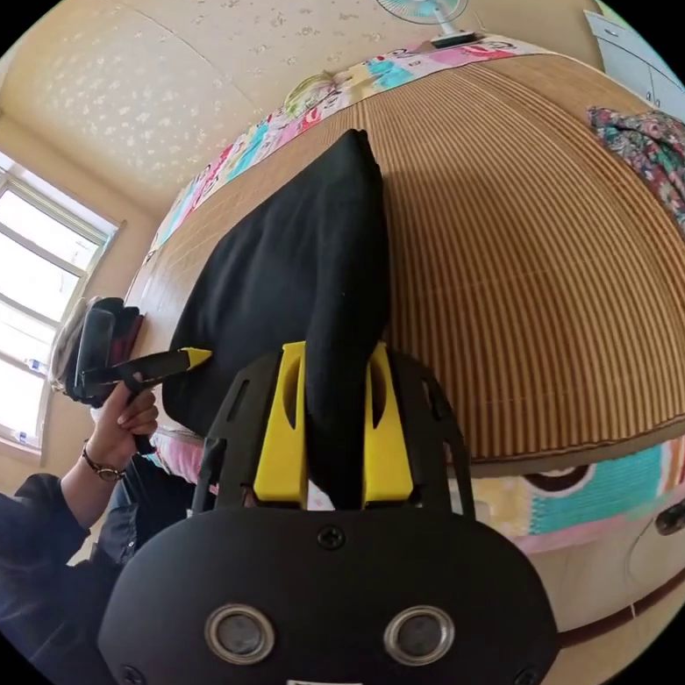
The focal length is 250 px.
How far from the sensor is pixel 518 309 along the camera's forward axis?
0.496ft

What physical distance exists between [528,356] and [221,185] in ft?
3.336

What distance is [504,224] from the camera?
176 mm

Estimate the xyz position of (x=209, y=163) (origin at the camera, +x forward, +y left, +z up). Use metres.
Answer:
(1.206, 0.840, 1.156)

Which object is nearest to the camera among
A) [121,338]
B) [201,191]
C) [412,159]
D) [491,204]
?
[491,204]

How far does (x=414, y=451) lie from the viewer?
0.069m

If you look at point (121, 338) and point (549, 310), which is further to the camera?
point (121, 338)

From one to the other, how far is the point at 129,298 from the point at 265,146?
97.2cm

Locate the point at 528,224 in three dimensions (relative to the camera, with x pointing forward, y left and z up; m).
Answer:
(0.164, -0.160, 0.102)

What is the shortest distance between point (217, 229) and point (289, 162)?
0.242 meters

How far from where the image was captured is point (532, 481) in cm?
10.9

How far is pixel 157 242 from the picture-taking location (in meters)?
1.069

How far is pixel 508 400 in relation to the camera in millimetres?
136

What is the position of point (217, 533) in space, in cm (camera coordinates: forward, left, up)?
(4.1, 2.8, -4.3)

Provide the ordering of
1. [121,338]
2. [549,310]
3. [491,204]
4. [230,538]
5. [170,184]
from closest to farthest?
[230,538] < [549,310] < [491,204] < [121,338] < [170,184]

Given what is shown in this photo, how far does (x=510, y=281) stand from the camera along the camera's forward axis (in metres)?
0.160

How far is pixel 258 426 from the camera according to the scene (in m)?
0.075

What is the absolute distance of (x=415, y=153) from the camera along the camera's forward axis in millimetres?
272

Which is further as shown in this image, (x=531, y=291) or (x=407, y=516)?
(x=531, y=291)

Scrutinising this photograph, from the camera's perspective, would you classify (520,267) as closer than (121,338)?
Yes

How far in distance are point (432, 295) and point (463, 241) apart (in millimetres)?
60

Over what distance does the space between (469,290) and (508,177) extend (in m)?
0.148

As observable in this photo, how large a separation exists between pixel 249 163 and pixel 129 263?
138.8 cm
